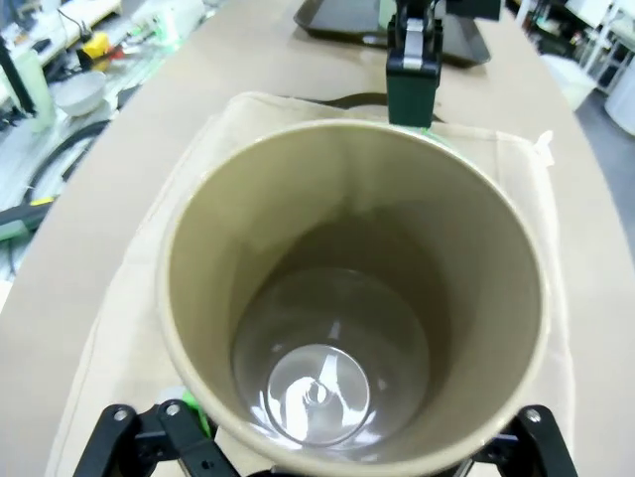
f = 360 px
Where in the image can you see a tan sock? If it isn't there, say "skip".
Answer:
skip
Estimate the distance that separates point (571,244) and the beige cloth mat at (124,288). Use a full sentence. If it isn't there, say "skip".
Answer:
The segment joining point (571,244) and the beige cloth mat at (124,288) has a length of 38.5 centimetres.
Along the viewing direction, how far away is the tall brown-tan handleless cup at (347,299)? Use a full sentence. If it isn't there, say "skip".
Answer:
The tall brown-tan handleless cup at (347,299) is at a depth of 15.7 centimetres.
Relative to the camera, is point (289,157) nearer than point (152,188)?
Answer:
Yes
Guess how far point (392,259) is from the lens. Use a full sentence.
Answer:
The depth of point (392,259) is 14.0 centimetres.
